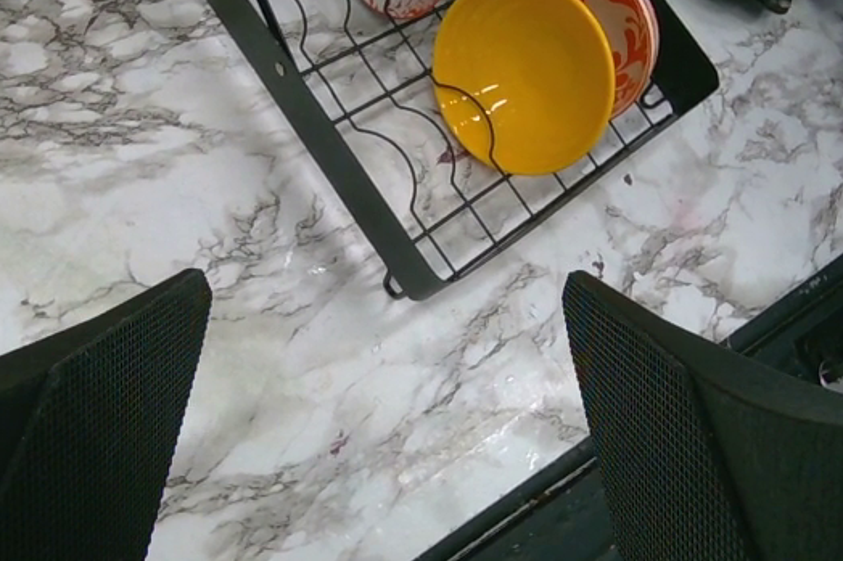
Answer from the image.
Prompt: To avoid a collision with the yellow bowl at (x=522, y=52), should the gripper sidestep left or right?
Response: left

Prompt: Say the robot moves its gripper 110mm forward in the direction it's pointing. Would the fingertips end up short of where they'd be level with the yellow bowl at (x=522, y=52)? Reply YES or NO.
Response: YES

